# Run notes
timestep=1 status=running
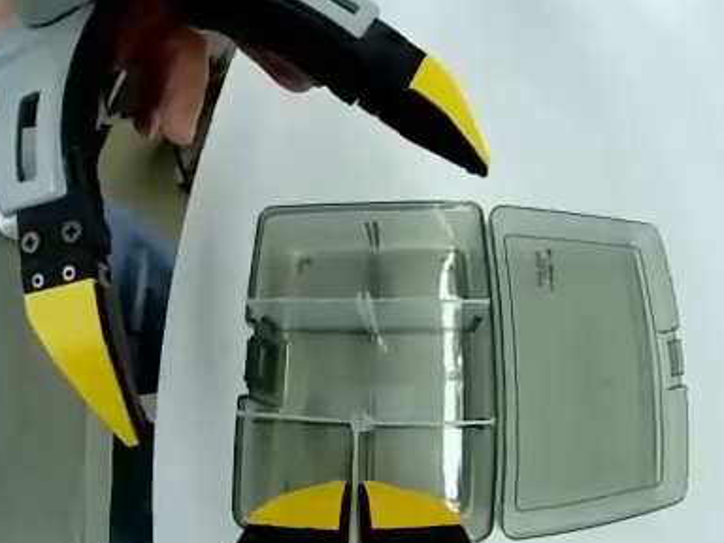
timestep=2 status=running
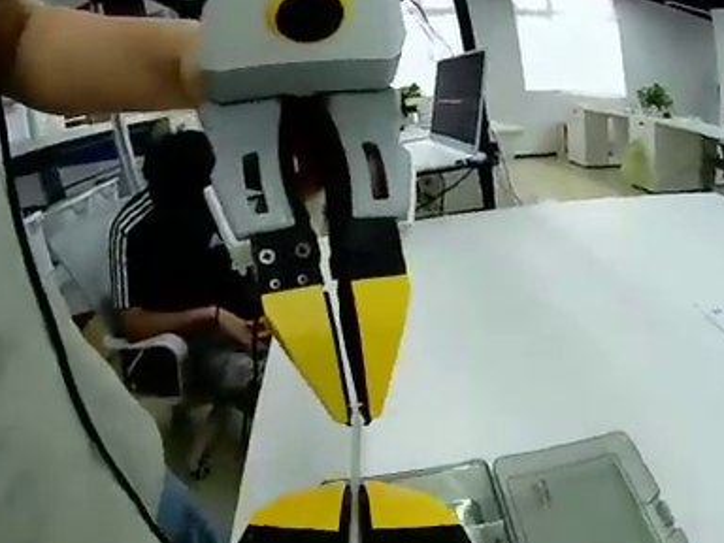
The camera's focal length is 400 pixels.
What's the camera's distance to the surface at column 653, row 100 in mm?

3060

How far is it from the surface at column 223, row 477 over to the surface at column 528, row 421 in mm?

1105

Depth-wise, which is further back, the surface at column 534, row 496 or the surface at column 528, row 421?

surface at column 528, row 421

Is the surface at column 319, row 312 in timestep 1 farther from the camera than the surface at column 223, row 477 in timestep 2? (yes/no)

No.

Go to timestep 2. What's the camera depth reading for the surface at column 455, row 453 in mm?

298

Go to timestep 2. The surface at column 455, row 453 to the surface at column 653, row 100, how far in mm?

4526

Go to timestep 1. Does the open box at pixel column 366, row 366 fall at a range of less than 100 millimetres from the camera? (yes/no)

No.

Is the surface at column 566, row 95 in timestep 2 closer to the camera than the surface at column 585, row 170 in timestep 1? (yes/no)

No.

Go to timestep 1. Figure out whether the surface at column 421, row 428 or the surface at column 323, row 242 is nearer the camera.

surface at column 421, row 428

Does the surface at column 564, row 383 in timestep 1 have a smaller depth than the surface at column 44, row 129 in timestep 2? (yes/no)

Yes.

